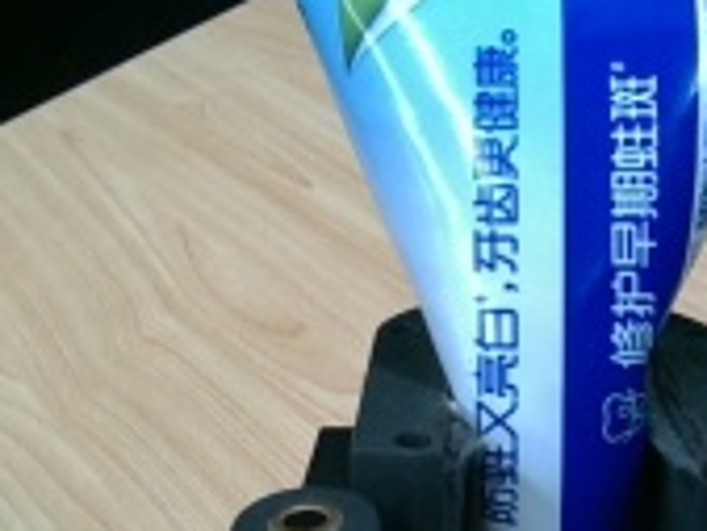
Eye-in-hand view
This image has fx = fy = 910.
<question>Please give distance of the toothpaste tube located at (566,165) from the spot at (617,257).</question>
<answer>0.9 centimetres</answer>
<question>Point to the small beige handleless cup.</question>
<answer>no small beige handleless cup in this image</answer>
